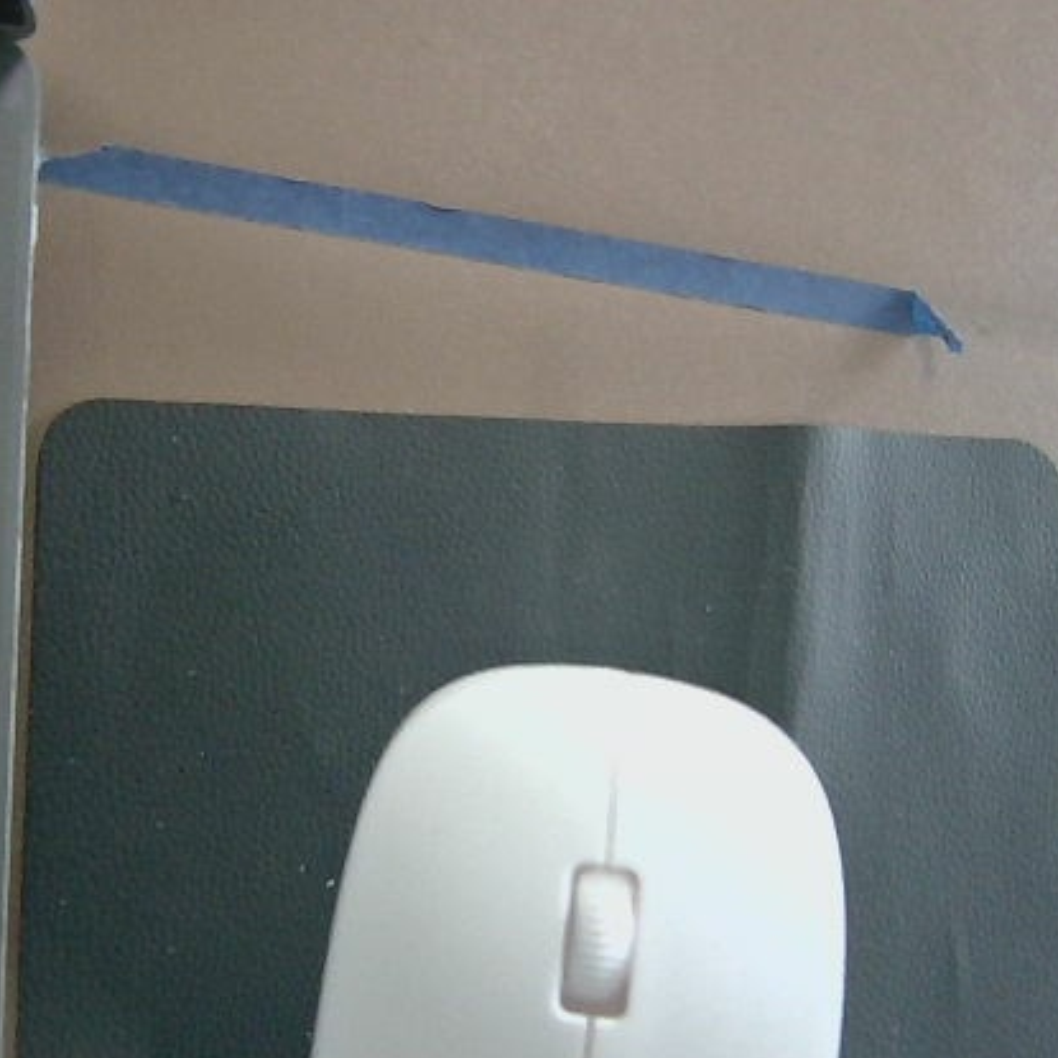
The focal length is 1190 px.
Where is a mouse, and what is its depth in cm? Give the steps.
Position in the image: (579, 1010)
Edge pixels: (333, 938), (843, 960)
Span in pixels = √((843 - 333)² + (960 - 938)²) = 510 px
Physical span ≈ 5.3 cm
Depth = focal length × physical span / span in pixels = 1190 × 5.3 / 510 = 12.4 cm
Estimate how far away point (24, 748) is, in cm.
20.6
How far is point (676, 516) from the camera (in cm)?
23.4
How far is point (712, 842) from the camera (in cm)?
12.3
